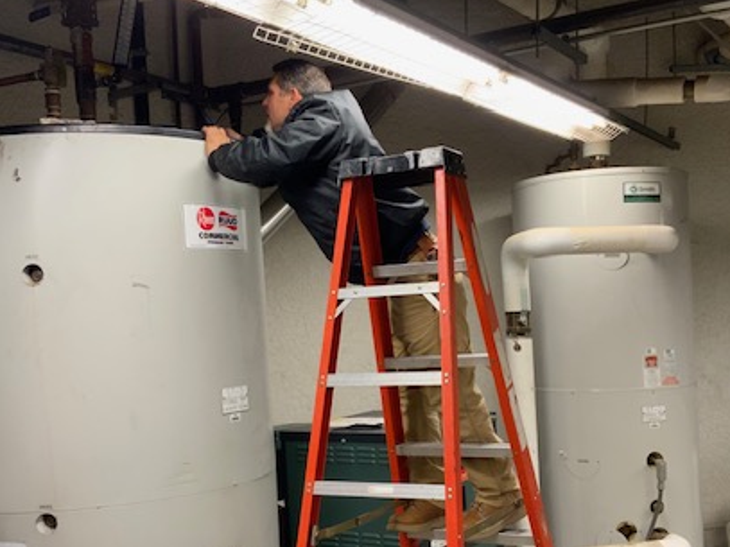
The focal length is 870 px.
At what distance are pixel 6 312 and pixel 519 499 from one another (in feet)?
4.46

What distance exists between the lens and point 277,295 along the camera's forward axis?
13.6 ft

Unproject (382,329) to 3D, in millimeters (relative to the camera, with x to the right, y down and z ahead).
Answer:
(46, 144, 2220)

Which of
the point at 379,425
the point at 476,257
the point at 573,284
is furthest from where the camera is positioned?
the point at 573,284

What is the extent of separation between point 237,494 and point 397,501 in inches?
16.9

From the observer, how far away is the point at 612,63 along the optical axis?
14.8 ft

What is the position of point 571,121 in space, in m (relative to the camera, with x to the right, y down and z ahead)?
(0.78, -0.58, 3.33)

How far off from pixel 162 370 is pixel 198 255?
311 mm

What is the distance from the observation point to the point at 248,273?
2.40 metres

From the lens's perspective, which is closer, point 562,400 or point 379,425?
point 379,425

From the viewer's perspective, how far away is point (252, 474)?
7.69 feet

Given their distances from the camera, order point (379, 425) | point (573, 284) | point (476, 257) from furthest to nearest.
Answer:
point (573, 284), point (379, 425), point (476, 257)

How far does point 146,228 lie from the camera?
2.17 meters

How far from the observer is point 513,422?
6.63 feet

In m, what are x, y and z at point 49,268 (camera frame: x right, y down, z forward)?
(-0.76, -0.01, 2.08)

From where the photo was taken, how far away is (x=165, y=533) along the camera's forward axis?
2.13m

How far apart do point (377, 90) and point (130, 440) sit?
85.6 inches

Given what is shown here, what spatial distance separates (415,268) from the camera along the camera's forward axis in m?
2.08

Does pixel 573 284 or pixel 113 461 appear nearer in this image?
pixel 113 461

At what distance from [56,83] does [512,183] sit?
8.47 feet

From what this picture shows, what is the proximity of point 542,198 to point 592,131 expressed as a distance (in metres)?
0.33

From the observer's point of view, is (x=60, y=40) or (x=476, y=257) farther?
(x=60, y=40)

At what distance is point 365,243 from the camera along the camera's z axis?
84.0 inches
